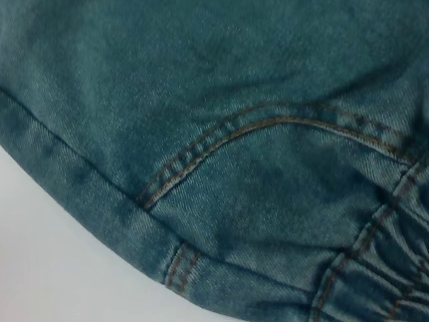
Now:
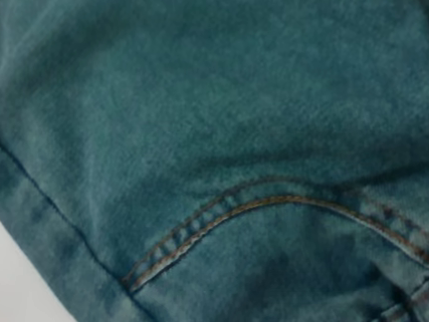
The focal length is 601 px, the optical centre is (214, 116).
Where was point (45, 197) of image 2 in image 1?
[54, 136]
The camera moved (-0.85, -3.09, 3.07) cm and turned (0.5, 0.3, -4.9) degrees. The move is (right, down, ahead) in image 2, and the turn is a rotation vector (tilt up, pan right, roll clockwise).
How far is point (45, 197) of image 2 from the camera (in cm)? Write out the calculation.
Same point in image 1: (54, 136)
Lens distortion: small
Corrected for the turn = (54, 136) rotated by (-0.5, -0.3, 4.9) degrees = (49, 127)
Shift in y = 127 - 197 = -70 px
Pixels from centre = 127 - 116 = 11 px
Depth = (focal length * move down - pixels from centre * move ahead) / shift = (601 * (-3.09) - 11 * 3.07) / (-70) = (-1857.09 - 33.77) / (-70) = -1890.86 / (-70) = 27.0 cm
